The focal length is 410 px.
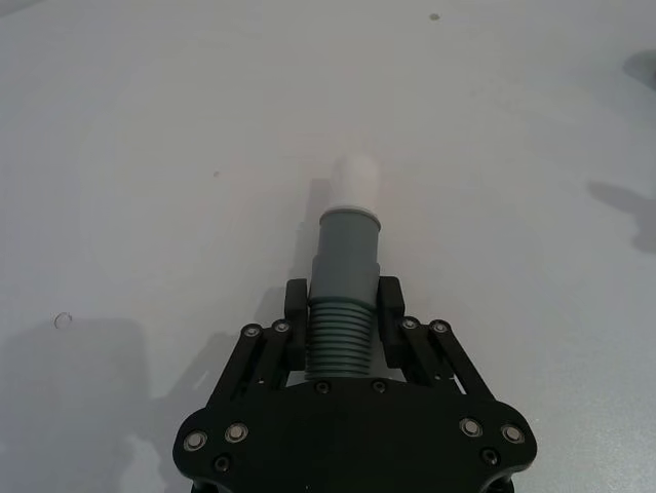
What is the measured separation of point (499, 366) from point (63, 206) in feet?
0.674

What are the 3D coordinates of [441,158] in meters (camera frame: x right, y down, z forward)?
(0.053, -0.040, 0.186)

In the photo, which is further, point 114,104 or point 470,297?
point 114,104

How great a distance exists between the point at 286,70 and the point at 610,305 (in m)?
0.192

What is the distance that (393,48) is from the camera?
0.712ft

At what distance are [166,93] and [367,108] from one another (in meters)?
0.110

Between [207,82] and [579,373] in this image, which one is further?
[207,82]

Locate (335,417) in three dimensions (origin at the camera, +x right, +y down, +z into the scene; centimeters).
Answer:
(0.2, 4.2, 9.8)

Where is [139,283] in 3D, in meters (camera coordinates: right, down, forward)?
(-0.082, 0.016, 0.175)

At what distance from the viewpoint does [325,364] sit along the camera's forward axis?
0.146 metres

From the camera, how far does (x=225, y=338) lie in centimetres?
16.6

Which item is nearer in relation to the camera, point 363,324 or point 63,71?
point 363,324

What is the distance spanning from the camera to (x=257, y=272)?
177 millimetres

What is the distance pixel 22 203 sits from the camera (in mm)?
193

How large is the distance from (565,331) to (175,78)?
0.752 ft

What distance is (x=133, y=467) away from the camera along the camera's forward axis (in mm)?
147

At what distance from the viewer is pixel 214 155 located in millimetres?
201

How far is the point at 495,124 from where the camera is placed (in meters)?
0.195

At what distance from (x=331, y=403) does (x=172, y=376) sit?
0.283ft

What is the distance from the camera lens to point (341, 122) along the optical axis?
0.679 feet

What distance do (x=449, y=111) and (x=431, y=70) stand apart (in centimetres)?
2.8
